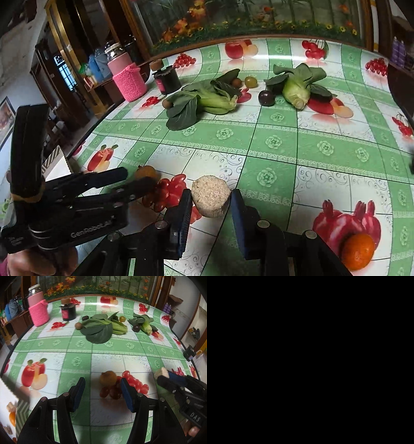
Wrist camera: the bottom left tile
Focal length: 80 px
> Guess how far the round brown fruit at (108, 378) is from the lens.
11.8cm
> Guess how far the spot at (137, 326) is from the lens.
23.8cm
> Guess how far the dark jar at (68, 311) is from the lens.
22.6cm
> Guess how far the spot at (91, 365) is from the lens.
15.4cm
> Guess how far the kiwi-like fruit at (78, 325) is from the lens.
20.9cm
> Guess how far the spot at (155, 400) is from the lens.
6.7cm
